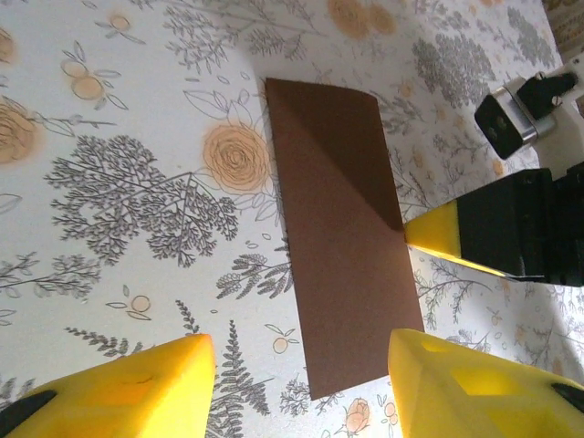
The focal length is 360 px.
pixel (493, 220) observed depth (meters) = 0.204
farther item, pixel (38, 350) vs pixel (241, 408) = pixel (241, 408)
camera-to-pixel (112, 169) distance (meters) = 0.162
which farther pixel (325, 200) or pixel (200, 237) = pixel (325, 200)
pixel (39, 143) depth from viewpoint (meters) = 0.148
